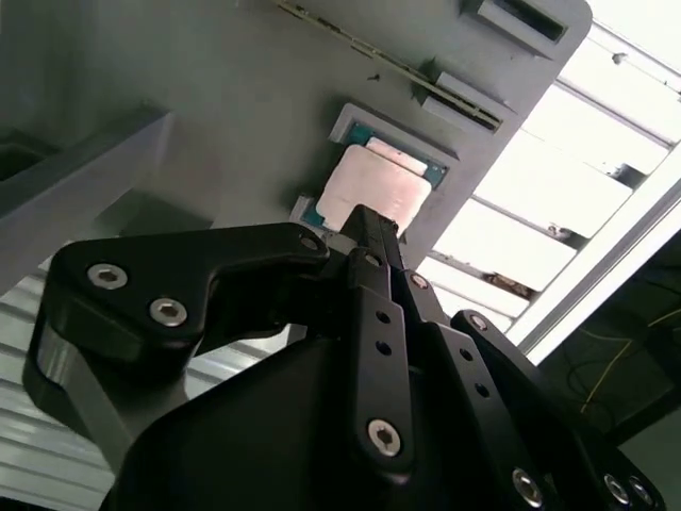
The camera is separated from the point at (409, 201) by 192 mm.
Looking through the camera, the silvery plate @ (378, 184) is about 189 mm away.
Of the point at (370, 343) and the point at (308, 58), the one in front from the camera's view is the point at (370, 343).
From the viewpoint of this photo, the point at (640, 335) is 1267 mm away.
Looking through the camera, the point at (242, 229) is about 108 mm away.
